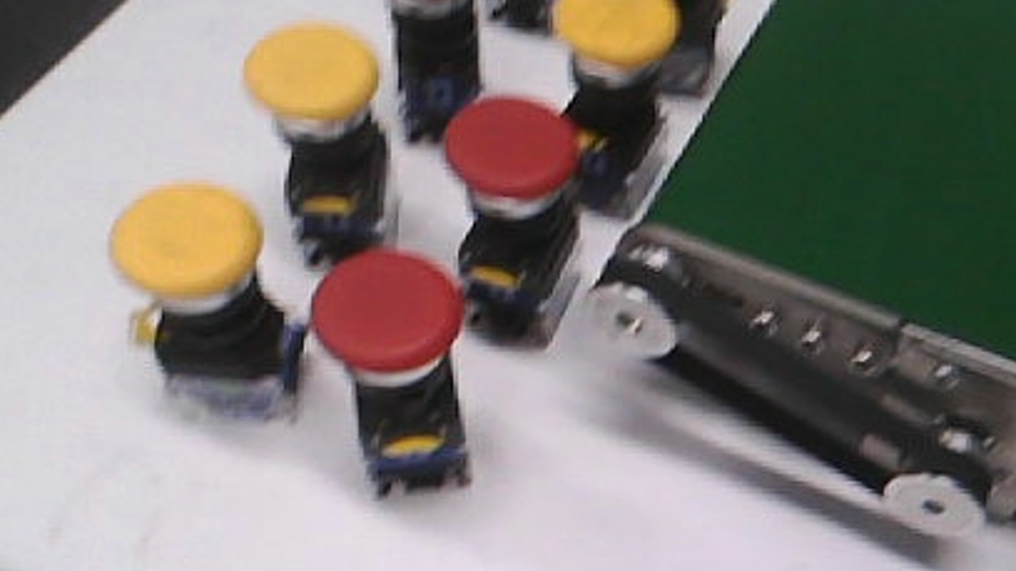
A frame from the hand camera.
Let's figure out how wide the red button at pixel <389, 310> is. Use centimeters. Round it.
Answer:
Maybe 4 centimeters.
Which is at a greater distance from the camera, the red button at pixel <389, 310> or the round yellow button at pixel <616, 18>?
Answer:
The round yellow button, it's more distant.
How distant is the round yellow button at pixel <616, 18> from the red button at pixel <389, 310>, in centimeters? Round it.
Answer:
13 centimeters or so.
